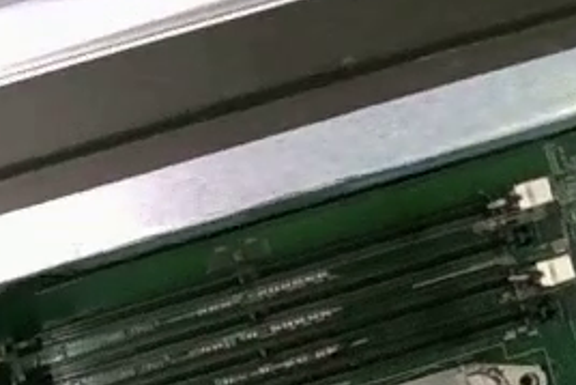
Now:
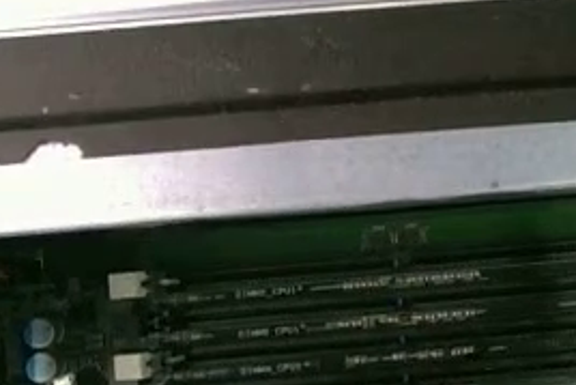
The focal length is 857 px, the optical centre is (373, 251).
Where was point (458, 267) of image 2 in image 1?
[306, 271]
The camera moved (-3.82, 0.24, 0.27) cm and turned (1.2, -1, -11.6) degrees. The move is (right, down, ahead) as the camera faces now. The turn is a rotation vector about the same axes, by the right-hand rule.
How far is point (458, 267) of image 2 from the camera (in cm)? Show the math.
In image 1: (306, 271)
Lens distortion: small
With the camera's turn undone = (306, 271) rotated by (-1.2, 1, 11.6) degrees = (316, 276)
Shift in x = 316 - 458 = -142 px
Pixels from centre = 316 - 373 = -57 px
Depth = (focal length * move right - pixels from centre * move ahead) / shift = (857 * (-3.82) - (-57) * 0.27) / (-142) = (-3273.74 - (-15.39)) / (-142) = -3258.35 / (-142) = 22.9 cm
